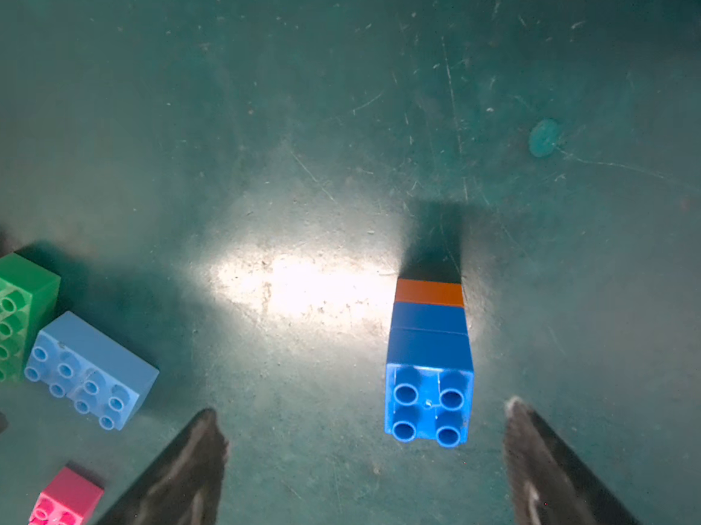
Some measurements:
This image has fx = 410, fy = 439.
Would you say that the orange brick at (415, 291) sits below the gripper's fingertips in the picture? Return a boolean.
False.
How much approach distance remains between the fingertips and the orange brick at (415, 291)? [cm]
Close to 9.4cm.
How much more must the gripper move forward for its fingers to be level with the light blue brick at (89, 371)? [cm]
The light blue brick at (89, 371) is 10.2cm ahead.
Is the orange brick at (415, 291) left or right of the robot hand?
Right, no doubt.
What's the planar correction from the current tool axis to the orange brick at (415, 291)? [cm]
Move 3.1cm to the right and 3.2cm down.
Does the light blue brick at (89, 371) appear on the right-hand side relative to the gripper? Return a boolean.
false
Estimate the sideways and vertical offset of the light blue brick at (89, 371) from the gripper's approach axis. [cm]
Go 14.7cm to the left and 9.2cm down.
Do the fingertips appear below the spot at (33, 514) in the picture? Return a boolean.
False.
